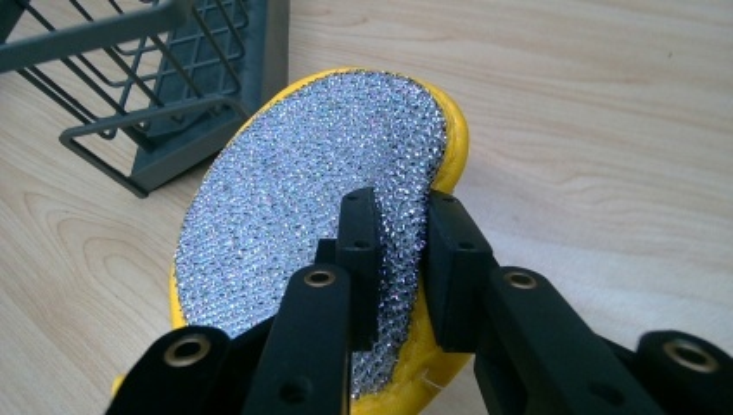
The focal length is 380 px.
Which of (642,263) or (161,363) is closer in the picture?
(161,363)

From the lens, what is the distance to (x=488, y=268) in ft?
0.245

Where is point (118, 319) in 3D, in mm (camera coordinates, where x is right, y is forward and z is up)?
(-130, 197, -59)

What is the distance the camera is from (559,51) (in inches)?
8.74

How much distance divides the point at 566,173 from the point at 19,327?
0.991 feet

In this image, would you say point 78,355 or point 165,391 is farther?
point 78,355

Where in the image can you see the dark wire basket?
(147,95)

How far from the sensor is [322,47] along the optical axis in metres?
0.264

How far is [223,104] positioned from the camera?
0.171 metres

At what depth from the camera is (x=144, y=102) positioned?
273 millimetres

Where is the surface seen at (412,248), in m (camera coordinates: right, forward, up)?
(0.011, 0.091, -0.010)

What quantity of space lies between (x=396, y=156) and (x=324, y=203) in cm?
2.6

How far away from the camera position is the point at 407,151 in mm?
106

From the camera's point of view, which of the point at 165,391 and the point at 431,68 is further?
the point at 431,68

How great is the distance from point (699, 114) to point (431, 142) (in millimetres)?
172

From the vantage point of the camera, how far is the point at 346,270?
0.249ft

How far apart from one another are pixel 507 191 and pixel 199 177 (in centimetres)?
17.8

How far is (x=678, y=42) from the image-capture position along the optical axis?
0.686ft
